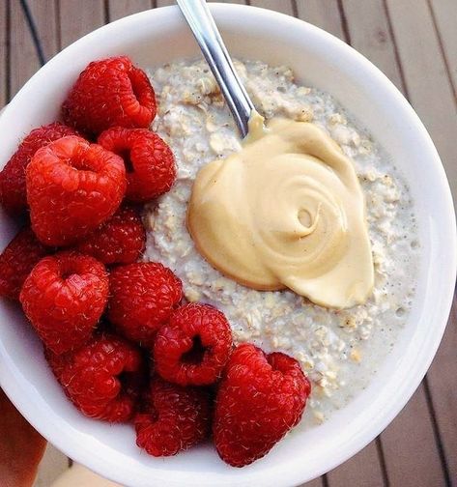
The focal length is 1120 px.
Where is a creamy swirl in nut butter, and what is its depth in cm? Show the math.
Pixel: (286, 215)
Opposite edges: (218, 159), (369, 293)
Apparent span = √((369 - 218)² + (293 - 159)²) = 202 px
Physical span ≈ 5.0 cm
Depth = focal length × physical span / apparent span = 1120 × 5.0 / 202 = 27.7 cm
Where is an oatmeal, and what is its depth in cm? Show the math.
Pixel: (287, 313)
Opposite edges: (183, 61), (371, 374)
Apparent span = √((371 - 183)² + (374 - 61)²) = 365 px
Physical span ≈ 9.3 cm
Depth = focal length × physical span / apparent span = 1120 × 9.3 / 365 = 28.5 cm
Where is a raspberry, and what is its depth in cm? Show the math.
Pixel: (257, 403)
Opposite edges: (230, 464), (279, 353)
Apparent span = √((279 - 230)² + (464 - 353)²) = 121 px
Physical span ≈ 2.9 cm
Depth = focal length × physical span / apparent span = 1120 × 2.9 / 121 = 26.8 cm
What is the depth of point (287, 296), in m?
0.28
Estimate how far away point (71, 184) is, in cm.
25.5
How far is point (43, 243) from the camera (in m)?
0.27
